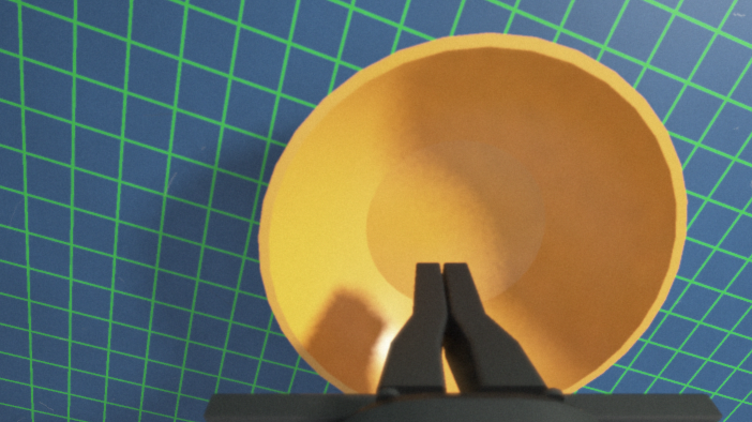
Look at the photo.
right shift needed to reach the bowl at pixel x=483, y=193? Yes or no? -> Yes.
What is the depth value of the bowl (mm)? -> About 144 mm.
How far must the jaws travel forward to reach the level of the spot at pixel x=43, y=86 (mm)? -> About 43 mm.
Is the spot at pixel x=43, y=86 positioned to the left or right of the gripper in this frame? -> Left.
